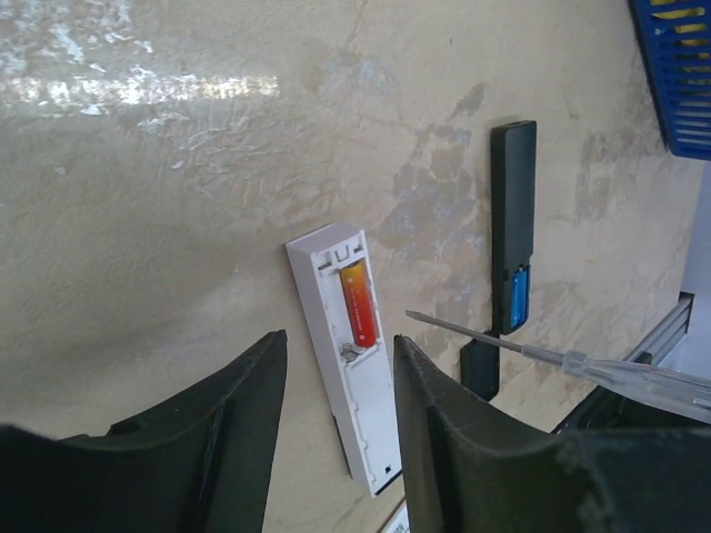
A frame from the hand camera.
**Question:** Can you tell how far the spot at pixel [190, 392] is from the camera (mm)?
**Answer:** 90 mm

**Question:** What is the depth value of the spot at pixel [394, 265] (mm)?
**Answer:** 240 mm

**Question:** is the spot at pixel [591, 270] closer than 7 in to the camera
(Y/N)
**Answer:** N

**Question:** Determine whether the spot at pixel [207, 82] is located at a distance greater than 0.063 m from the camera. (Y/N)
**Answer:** Y

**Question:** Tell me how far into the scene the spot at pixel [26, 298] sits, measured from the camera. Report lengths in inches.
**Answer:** 5.3 in

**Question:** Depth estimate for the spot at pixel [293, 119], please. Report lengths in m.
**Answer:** 0.181 m

